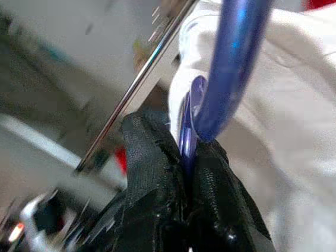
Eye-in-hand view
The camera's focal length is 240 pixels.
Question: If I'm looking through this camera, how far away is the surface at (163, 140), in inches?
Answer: 3 in

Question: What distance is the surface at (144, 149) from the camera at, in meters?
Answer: 0.07 m

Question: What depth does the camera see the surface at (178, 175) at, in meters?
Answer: 0.06 m

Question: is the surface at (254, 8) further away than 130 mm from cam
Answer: no

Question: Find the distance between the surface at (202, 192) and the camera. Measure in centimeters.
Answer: 6 cm

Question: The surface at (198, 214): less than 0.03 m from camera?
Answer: no

